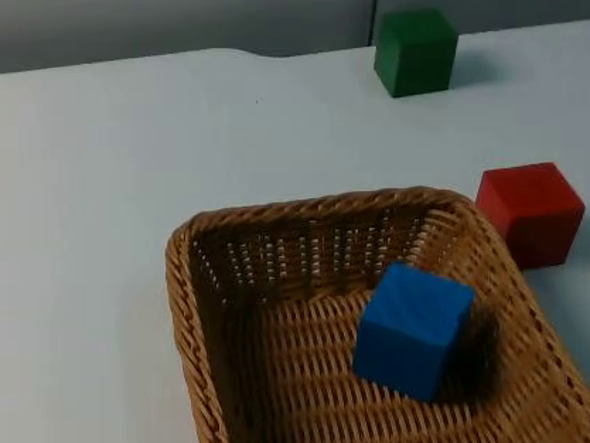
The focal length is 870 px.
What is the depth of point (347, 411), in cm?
50.4
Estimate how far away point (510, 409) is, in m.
0.480
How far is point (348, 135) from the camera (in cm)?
69.8
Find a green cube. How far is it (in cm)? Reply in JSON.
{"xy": [418, 40], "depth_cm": 69.8}
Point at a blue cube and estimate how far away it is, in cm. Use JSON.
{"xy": [418, 309], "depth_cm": 47.9}
